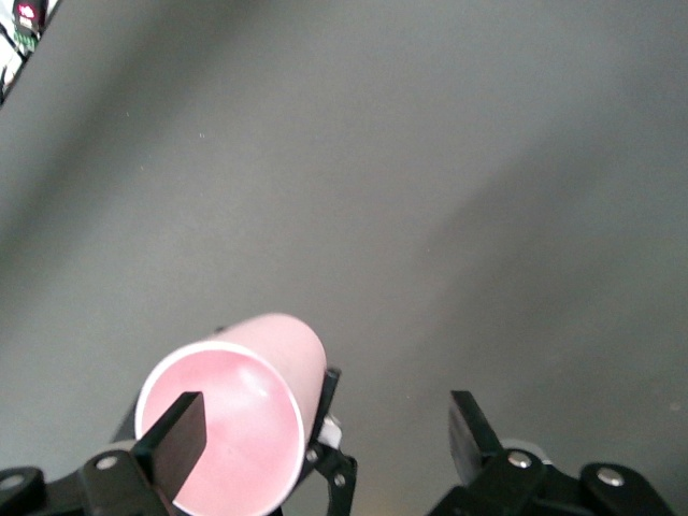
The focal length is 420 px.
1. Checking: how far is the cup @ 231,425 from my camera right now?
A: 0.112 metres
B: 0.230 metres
B: 0.230 metres
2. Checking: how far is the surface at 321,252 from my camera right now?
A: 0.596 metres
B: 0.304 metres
A: 0.596 metres
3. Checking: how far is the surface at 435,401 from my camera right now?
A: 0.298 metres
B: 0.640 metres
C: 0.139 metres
B: 0.640 metres
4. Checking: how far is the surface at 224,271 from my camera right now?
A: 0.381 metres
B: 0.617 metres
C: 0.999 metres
B: 0.617 metres
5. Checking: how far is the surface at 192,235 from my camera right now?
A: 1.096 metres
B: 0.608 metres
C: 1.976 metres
B: 0.608 metres
